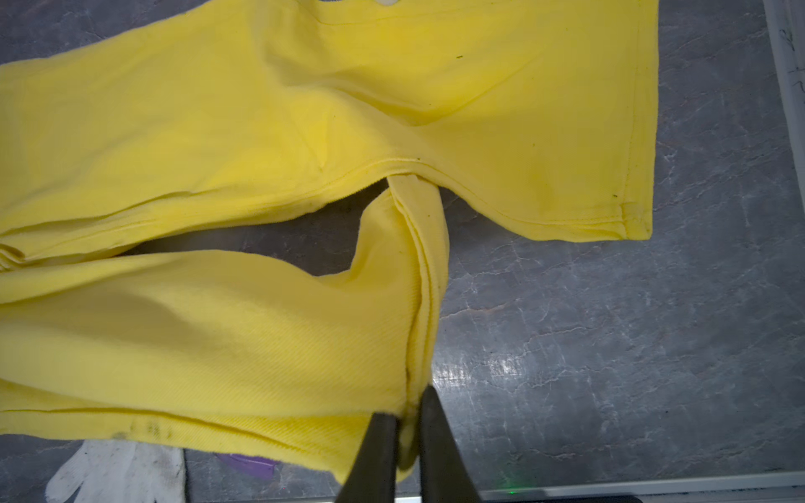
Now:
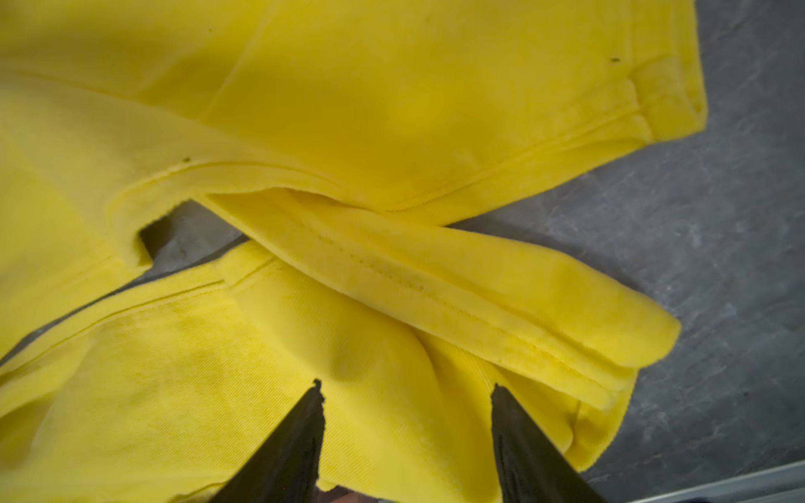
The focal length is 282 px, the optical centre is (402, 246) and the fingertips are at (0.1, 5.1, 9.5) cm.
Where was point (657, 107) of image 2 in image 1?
[630, 222]
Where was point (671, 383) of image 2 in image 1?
[623, 391]
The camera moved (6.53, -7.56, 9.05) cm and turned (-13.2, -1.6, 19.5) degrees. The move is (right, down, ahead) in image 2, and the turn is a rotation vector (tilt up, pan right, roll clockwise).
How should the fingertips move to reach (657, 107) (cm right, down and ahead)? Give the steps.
Same point in image 1: (630, 222)
Lens distortion: small, but non-square pixels can throw off triangulation
Depth by eye ≈ 11.0 cm
Right of the camera ≈ 10.0 cm
Down from the camera ≈ -5.1 cm
From the fingertips = (right, down, depth) - fingertips = (10.0, -5.1, 11.0) - (0.1, 5.1, 9.5) = (9.9, -10.2, 1.5) cm
Between the fingers? no
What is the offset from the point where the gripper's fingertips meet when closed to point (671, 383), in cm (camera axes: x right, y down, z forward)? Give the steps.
Same point in image 1: (623, 391)
Lens distortion: small
With the camera's turn undone = (623, 391) rotated by (13.2, 1.6, -19.5) degrees = (647, 242)
Shift in y = 242 - 383 = -141 px
Pixels from centre = 242 - 246 = -4 px
Depth = (focal length · move down - pixels from centre · move ahead) / shift = (282 · (-7.56) - (-4) · 9.05) / (-141) = (-2131.92 - (-36.2)) / (-141) = -2095.72 / (-141) = 14.9 cm
Right of the camera ≈ 14.2 cm
Down from the camera ≈ 6.7 cm
From the fingertips = (right, down, depth) - fingertips = (14.2, 6.7, 14.9) - (0.1, 5.1, 9.5) = (14.1, 1.6, 5.4) cm
Between the fingers? no
